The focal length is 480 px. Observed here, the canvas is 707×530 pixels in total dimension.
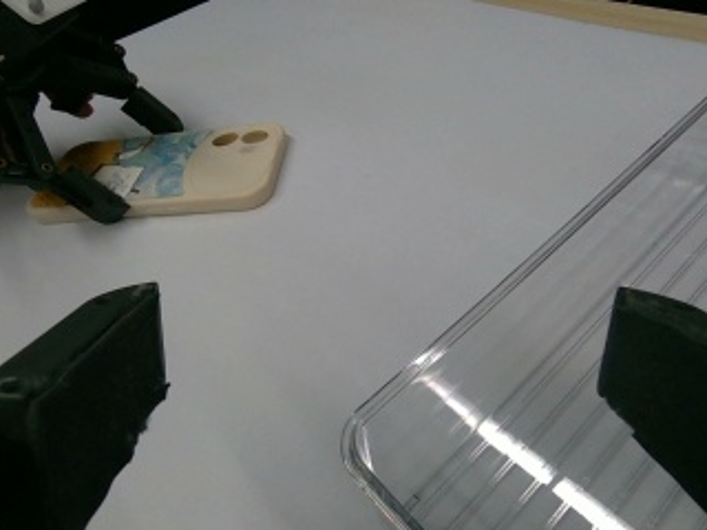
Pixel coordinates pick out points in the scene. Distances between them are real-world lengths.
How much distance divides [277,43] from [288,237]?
277 millimetres

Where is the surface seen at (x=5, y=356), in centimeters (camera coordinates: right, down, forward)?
(-17.7, 4.7, 23.5)

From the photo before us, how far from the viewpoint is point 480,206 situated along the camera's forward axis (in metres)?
0.26

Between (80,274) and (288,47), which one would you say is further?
(288,47)

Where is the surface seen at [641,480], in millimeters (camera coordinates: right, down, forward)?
(93, 70, 159)

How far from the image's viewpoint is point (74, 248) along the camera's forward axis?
11.28 inches

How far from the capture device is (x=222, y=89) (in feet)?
1.33

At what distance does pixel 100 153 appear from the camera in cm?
33.3

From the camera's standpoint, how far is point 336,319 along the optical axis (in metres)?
0.22

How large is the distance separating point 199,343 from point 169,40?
1.383 feet

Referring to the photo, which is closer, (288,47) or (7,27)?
(7,27)

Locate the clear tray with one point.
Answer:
[573, 365]

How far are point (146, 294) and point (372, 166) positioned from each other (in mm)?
234

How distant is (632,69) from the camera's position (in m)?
0.33

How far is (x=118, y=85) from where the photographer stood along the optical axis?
12.51 inches

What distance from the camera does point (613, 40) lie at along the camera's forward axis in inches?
14.14

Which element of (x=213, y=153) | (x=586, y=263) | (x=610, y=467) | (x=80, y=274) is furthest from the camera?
(x=213, y=153)

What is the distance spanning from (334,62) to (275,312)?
263mm
